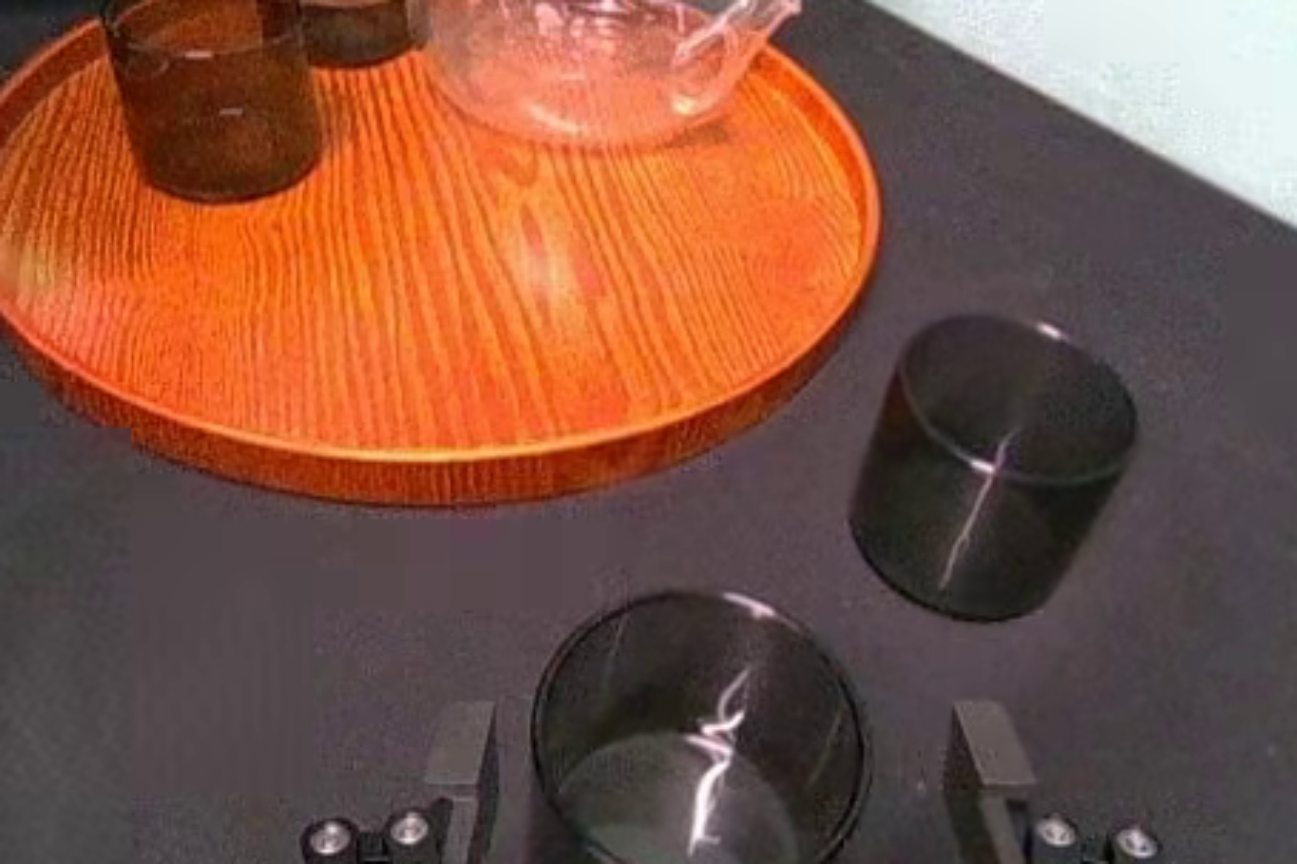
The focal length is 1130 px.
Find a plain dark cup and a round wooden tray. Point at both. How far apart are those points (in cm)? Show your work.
Plain dark cup: pixel (1004, 432), depth ≈ 34.0 cm
Round wooden tray: pixel (466, 317), depth ≈ 37.3 cm
Difference in the image plane ≈ 17.3 cm
Depth difference = 37.3 - 34.0 = 3.3 cm
Straight-line distance = sqrt(difference in the image plane^2 + depth difference^2) = sqrt(17.3^2 + 3.3^2) = 17.6 cm
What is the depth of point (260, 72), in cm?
37.6
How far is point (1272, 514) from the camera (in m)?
0.356
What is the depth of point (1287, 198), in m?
0.490
